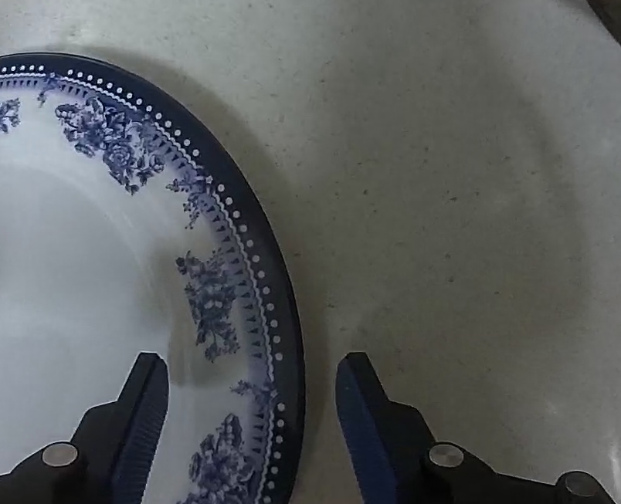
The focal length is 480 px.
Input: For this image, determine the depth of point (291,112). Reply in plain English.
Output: The z-distance from the camera to point (291,112) is 142 millimetres.
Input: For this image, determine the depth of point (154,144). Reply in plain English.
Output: The z-distance from the camera to point (154,144) is 127 millimetres.
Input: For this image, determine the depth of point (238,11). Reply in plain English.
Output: The z-distance from the camera to point (238,11) is 149 millimetres.
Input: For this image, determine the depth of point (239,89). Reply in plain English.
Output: The z-distance from the camera to point (239,89) is 143 millimetres.
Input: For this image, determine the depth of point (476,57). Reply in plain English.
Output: The z-distance from the camera to point (476,57) is 147 millimetres.
